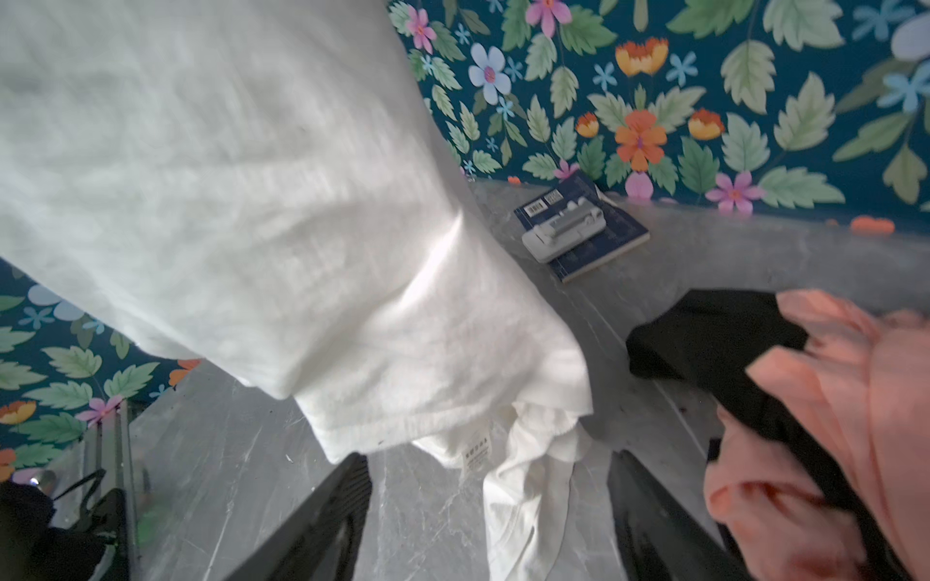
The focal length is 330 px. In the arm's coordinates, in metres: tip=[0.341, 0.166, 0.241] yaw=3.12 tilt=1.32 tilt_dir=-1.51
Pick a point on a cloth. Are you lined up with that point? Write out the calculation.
Cloth: pixel (234, 186)
Going straight down, the gripper lands: below the picture
Gap right in the picture ≈ -0.054 m
Gap up in the picture ≈ 0.055 m
Picture right, in the arm's axes = (cos(yaw), sin(yaw)) = (cos(3.12), sin(3.12)) = (-1.000, 0.022)
Picture up, in the arm's axes = (-sin(yaw), cos(yaw)) = (-0.022, -1.000)
Move = gap right · picture right + gap up · picture up = -0.054 · (-1.000, 0.022) + 0.055 · (-0.022, -1.000) = (0.053, -0.056) m
Target = tip + move = (0.341, 0.166) + (0.053, -0.056) = (0.394, 0.110) m
Length of the move = √(0.053² + (-0.056)²) = 0.077 m
Lined up (within 0.02 m)? 0.077 ≥ 0.02, so no
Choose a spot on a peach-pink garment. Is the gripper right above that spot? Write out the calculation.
Peach-pink garment: pixel (799, 541)
Going straight down, the gripper lands: below the picture
Gap right in the picture ≈ 0.126 m
Gap up in the picture ≈ 0.005 m
Picture right, in the arm's axes = (cos(yaw), sin(yaw)) = (cos(3.12), sin(3.12)) = (-1.000, 0.022)
Picture up, in the arm's axes = (-sin(yaw), cos(yaw)) = (-0.022, -1.000)
Move = gap right · picture right + gap up · picture up = 0.126 · (-1.000, 0.022) + 0.005 · (-0.022, -1.000) = (-0.126, -0.002) m
Target = tip + move = (0.341, 0.166) + (-0.126, -0.002) = (0.215, 0.164) m
Length of the move = √((-0.126)² + (-0.002)²) = 0.126 m
Lined up (within 0.02 m)? 0.126 ≥ 0.02, so no
